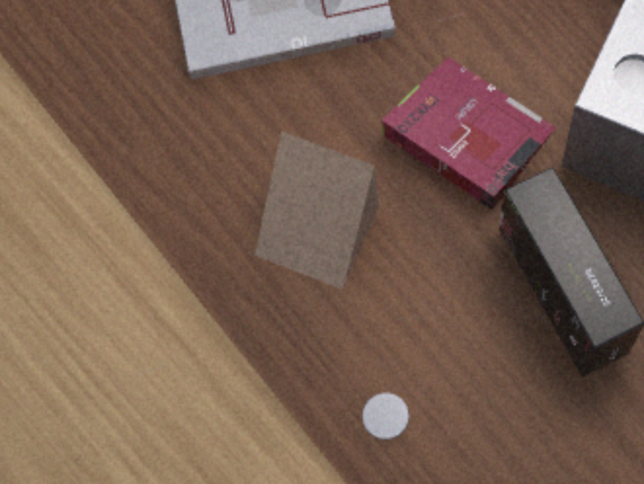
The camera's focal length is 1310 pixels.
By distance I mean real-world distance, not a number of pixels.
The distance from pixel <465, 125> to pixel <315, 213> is 82 mm.
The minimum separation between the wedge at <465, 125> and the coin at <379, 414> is 94 mm.
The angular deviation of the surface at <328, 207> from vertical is 41°.
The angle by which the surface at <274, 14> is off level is 0°.
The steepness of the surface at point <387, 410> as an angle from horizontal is 0°.
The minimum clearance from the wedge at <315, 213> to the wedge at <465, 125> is 29 mm.
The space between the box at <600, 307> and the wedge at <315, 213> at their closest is 55 mm.
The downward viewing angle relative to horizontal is 70°.
